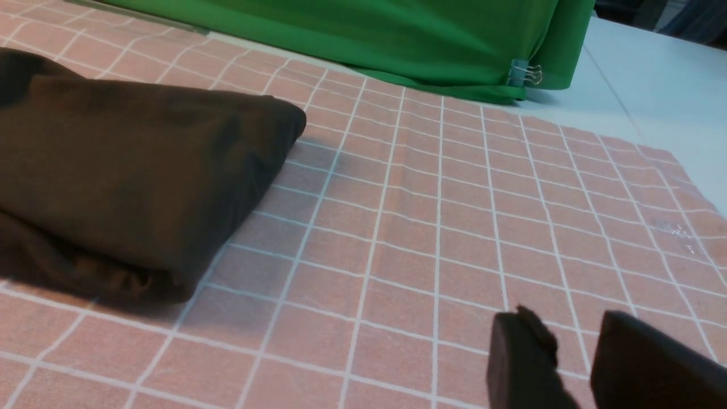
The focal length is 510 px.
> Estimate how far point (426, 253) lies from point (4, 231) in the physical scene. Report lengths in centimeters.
25.9
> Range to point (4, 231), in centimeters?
27.4
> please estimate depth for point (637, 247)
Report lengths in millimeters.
448
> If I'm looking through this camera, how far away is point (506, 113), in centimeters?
63.0
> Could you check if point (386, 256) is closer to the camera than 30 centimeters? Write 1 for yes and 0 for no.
0
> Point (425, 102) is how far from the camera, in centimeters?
60.8
